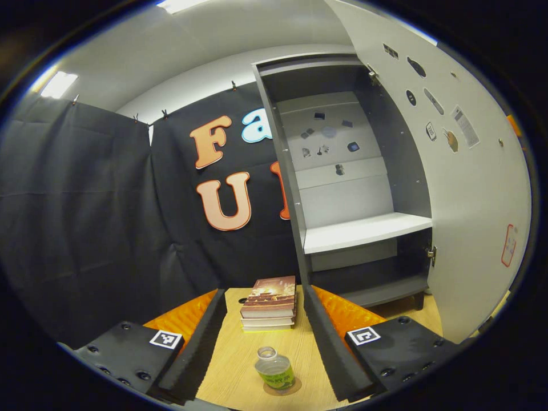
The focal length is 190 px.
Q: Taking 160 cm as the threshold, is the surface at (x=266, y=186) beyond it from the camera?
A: no
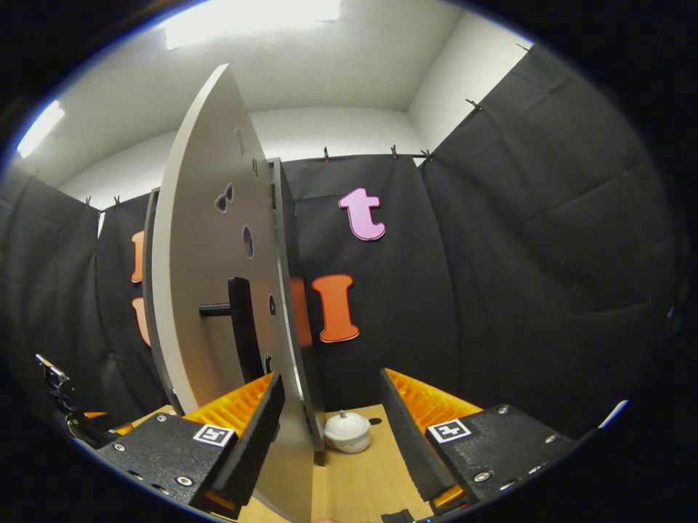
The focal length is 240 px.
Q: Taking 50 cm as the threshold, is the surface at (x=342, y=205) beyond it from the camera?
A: yes
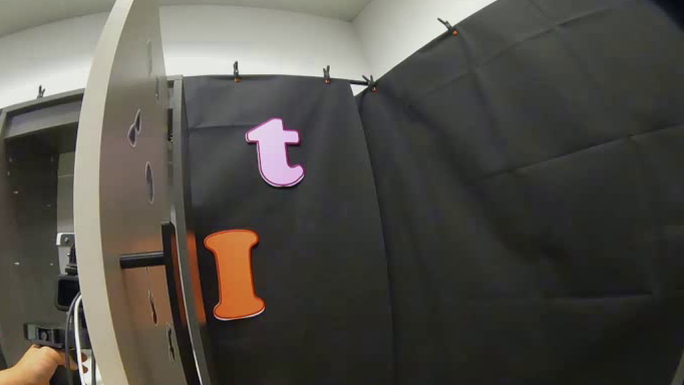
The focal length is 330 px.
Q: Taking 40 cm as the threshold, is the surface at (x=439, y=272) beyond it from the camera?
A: yes
